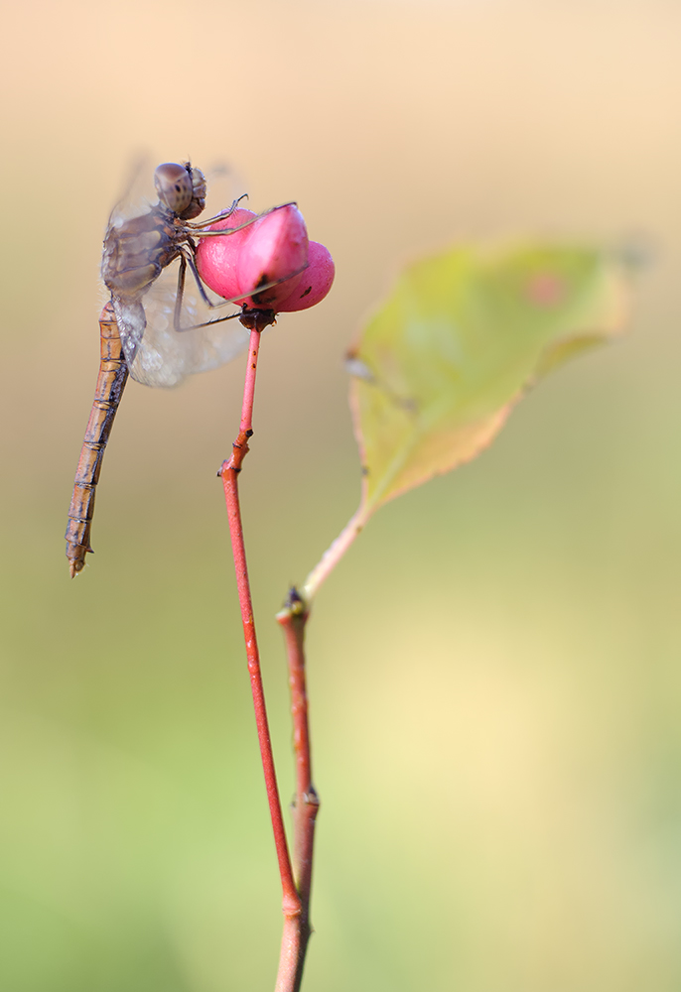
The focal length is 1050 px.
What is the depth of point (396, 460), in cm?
9.3
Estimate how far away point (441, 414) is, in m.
0.09
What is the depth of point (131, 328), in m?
0.11
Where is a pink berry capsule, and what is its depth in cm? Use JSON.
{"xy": [255, 257], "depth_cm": 8.9}
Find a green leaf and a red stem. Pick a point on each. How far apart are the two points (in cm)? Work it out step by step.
Green leaf: at (470, 352), depth: about 9.4 cm
Red stem: at (250, 638), depth: about 8.0 cm
Difference across the image: about 3.0 cm
Depth difference = 9.4 - 8.0 = 1.4 cm
Total distance = sqrt(difference across the image^2 + depth difference^2) = sqrt(3.0^2 + 1.4^2) = 3.3 cm
